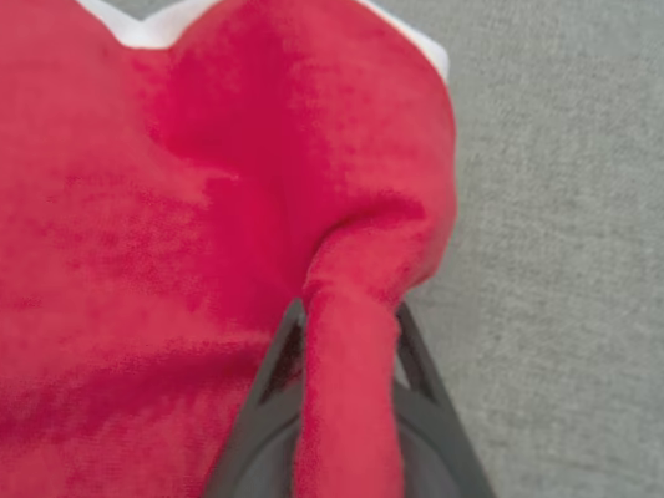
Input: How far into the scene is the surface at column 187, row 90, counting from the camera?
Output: 5.7 inches.
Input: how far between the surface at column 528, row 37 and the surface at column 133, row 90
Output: 4.4 inches.
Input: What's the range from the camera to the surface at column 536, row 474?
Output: 4.1 inches.
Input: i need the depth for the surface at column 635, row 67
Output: 6.9 inches.
